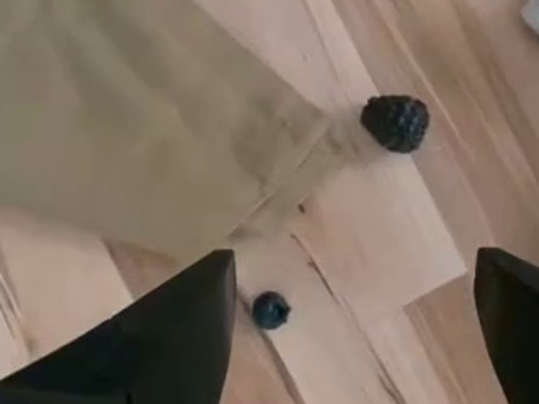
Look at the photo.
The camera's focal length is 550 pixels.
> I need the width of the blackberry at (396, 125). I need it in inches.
1.1in
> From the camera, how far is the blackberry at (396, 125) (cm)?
21.5cm
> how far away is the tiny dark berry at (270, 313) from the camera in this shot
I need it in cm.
22.3cm
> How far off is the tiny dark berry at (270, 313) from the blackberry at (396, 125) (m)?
0.092m
